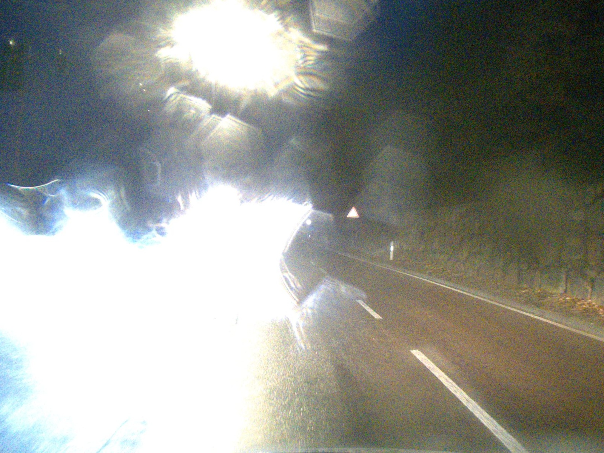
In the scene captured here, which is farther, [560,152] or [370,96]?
[370,96]

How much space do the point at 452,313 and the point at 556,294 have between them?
3.03 m

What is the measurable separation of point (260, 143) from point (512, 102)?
11.1m

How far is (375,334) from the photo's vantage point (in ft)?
30.7

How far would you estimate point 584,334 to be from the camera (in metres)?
9.56

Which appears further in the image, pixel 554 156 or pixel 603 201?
pixel 554 156

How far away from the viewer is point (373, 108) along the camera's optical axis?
206 feet

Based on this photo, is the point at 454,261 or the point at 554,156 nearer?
the point at 454,261

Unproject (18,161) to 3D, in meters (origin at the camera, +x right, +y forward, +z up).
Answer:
(-17.39, 37.89, 3.83)

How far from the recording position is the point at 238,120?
82.6 feet

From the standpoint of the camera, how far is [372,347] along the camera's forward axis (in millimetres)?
8335

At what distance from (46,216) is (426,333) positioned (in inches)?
2951

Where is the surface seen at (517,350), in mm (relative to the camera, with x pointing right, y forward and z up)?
(2901, 8129, -1593)

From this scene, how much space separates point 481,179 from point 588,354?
76.9 feet

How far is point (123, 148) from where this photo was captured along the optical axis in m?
17.0

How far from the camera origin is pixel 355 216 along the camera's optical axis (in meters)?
43.7

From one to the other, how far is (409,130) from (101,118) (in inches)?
1214

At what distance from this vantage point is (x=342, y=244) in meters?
43.8

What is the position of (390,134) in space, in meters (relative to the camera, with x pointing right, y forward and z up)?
(7.63, 52.46, 7.53)

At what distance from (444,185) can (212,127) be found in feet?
56.4

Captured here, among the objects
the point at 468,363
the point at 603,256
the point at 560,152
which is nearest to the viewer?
the point at 468,363

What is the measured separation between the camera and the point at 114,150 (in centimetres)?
1711

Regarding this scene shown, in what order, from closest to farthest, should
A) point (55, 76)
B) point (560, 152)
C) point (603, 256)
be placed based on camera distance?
point (603, 256) → point (55, 76) → point (560, 152)
